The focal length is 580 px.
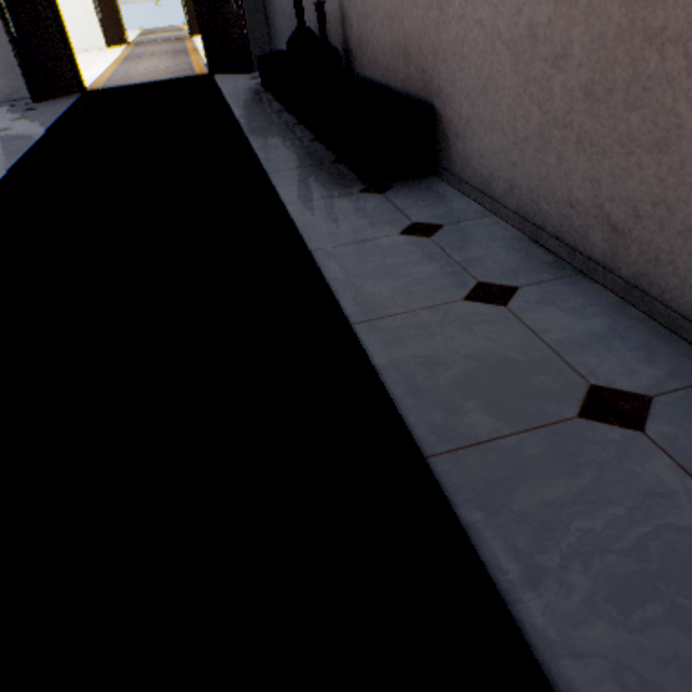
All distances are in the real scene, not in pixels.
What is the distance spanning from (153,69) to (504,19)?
10209 millimetres

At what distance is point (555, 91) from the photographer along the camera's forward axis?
86.6 inches

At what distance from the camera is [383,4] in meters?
3.86

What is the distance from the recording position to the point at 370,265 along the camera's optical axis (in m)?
2.51

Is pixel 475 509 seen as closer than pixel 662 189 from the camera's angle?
Yes

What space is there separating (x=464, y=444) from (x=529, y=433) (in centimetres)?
17

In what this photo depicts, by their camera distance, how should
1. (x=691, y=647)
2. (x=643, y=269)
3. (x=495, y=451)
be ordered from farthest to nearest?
(x=643, y=269), (x=495, y=451), (x=691, y=647)

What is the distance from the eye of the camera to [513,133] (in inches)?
101

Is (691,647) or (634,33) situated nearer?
(691,647)

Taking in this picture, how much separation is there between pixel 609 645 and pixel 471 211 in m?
2.31

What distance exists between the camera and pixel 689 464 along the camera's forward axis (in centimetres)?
131

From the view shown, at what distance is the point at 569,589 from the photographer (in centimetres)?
108

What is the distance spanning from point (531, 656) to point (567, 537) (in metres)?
0.30

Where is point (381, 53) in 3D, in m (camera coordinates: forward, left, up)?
(4.10, -0.26, 1.98)

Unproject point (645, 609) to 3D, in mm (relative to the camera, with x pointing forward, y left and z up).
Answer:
(1022, -559, -492)

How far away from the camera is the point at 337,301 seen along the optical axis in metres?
2.23

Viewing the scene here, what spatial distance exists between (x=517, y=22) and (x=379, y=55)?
1969 millimetres

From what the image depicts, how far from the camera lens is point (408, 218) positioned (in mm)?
2952

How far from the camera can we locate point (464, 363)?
1787 millimetres

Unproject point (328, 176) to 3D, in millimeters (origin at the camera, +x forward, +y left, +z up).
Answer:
(3764, 93, 1053)

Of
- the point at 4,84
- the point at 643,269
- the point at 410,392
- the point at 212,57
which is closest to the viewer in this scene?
the point at 410,392

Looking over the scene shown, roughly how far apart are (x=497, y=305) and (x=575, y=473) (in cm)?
87

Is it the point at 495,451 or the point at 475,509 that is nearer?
the point at 475,509
